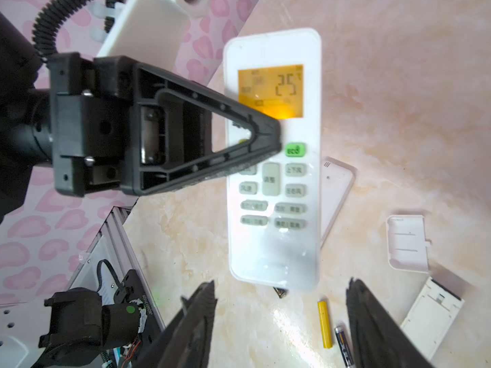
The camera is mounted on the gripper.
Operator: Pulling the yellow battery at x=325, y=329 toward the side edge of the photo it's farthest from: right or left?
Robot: left
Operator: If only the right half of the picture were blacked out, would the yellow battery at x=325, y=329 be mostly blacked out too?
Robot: yes
